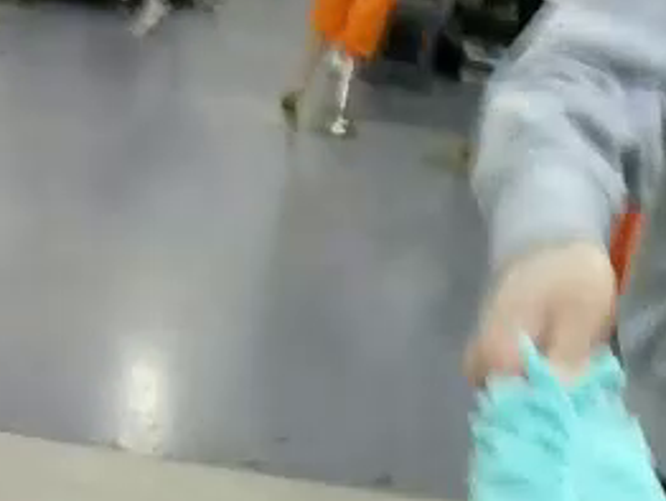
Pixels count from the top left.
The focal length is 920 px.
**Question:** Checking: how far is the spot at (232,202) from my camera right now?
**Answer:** The camera is 10.1 ft from the spot at (232,202).

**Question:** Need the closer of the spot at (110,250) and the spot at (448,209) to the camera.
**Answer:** The spot at (110,250), by the look of it.

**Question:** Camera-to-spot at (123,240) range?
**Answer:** Estimated at 9.1 ft.

